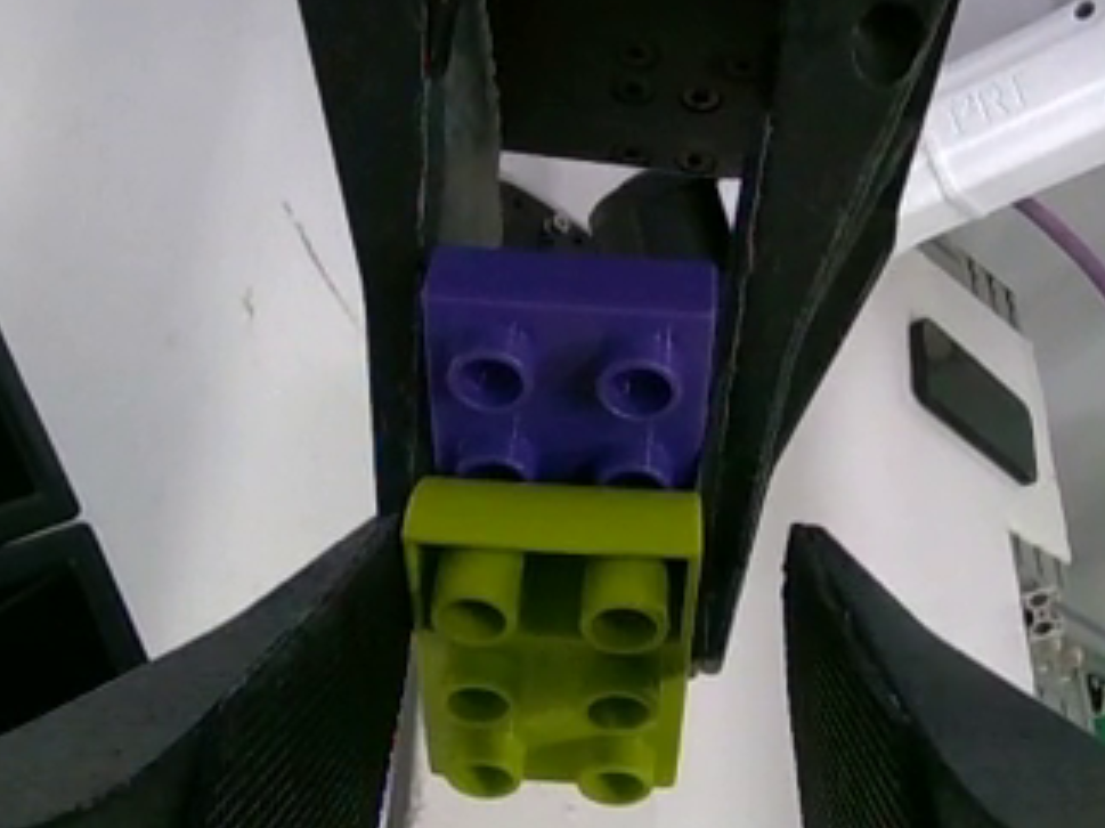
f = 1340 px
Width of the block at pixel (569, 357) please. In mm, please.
30
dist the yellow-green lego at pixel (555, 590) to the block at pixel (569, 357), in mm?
25
